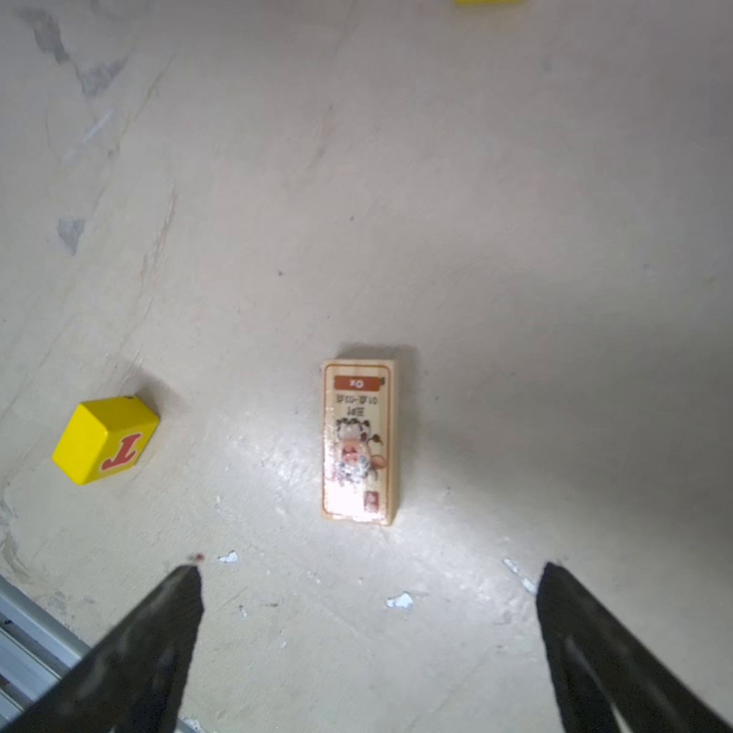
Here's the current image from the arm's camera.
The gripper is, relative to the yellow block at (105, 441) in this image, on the right.
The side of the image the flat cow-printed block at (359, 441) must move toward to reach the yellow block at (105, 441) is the left.
